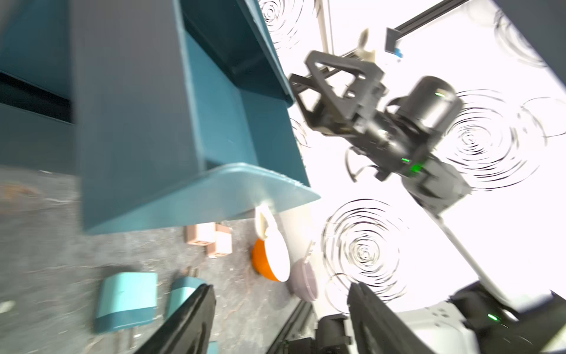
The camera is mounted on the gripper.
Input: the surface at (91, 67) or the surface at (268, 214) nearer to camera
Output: surface at (91, 67)
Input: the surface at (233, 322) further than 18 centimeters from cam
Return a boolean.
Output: True
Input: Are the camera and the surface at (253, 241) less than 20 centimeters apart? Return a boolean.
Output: False
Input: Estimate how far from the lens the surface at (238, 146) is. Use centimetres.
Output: 23.2
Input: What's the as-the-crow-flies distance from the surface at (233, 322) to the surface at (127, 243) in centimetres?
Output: 21.1
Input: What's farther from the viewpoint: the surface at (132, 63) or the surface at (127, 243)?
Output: surface at (127, 243)
